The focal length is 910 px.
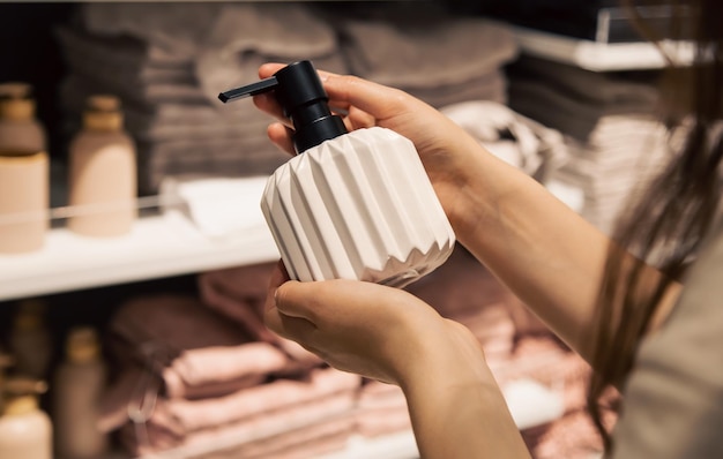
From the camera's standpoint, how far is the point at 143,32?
1.00m

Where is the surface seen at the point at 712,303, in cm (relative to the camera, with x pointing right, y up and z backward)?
(14, -3, -35)

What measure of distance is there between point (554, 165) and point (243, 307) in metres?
0.45

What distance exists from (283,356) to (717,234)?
2.61 ft

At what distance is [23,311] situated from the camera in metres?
1.08

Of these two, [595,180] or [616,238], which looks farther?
[595,180]

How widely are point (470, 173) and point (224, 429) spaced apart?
20.5 inches

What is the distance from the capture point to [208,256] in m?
1.01

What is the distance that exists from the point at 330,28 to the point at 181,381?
469mm

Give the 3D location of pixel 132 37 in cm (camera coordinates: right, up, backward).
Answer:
(-27, 22, -106)

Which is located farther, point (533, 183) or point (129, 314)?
point (129, 314)

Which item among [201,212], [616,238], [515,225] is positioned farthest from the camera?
[201,212]

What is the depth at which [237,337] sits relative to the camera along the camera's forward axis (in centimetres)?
113

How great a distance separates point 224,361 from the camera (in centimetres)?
108

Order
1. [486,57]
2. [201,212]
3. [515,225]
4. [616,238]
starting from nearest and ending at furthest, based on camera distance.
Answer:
[616,238] → [515,225] → [201,212] → [486,57]

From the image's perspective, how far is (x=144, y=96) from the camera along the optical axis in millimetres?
1021

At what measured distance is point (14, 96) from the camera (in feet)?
3.05

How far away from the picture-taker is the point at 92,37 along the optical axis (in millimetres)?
1094

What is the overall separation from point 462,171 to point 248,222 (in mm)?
365

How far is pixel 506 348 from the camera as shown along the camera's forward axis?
4.30 ft

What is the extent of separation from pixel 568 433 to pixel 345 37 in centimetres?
67

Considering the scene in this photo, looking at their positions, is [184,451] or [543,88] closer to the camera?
[184,451]

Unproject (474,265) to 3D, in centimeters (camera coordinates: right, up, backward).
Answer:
(17, -5, -134)
